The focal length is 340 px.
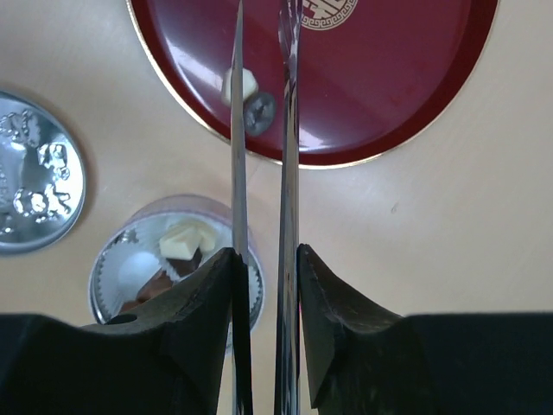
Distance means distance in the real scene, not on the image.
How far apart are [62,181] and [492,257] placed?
1.423 feet

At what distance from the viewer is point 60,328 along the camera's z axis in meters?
0.035

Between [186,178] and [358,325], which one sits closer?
[358,325]

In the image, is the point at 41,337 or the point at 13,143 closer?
the point at 41,337

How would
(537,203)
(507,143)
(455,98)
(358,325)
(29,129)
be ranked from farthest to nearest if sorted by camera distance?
(537,203)
(507,143)
(455,98)
(29,129)
(358,325)

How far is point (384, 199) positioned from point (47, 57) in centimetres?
31.5

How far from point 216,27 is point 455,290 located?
0.358 m

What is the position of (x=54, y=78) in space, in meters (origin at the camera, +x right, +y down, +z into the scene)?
(-0.180, -0.106, 0.270)

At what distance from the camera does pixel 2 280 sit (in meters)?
0.301

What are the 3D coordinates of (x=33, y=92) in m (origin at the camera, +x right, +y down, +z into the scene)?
(-0.196, -0.094, 0.270)

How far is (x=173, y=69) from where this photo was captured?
274 millimetres

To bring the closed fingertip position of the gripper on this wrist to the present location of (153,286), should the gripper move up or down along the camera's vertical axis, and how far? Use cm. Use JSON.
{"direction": "down", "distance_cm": 4.6}

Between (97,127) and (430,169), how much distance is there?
0.309 meters

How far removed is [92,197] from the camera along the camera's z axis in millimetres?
297

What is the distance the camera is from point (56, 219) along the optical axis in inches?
11.52

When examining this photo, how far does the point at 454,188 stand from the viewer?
1.134ft

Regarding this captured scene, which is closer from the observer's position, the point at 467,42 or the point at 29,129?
the point at 29,129

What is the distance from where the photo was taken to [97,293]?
10.54 inches

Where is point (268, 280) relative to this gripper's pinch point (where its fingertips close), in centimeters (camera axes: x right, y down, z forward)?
(-0.5, 5.1, 18.9)

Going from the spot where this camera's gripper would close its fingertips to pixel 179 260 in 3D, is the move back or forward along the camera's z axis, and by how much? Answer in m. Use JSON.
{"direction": "forward", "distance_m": 0.129}

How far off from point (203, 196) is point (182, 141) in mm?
52

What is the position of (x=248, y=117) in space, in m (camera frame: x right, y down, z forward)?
(-0.025, -0.077, 0.282)

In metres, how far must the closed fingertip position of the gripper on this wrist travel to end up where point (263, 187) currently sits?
0.173

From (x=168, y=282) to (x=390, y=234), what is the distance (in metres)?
0.219

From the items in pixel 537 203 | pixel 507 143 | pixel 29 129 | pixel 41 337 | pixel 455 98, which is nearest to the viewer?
pixel 41 337

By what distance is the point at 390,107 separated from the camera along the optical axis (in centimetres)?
31.3

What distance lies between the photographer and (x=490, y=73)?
323mm
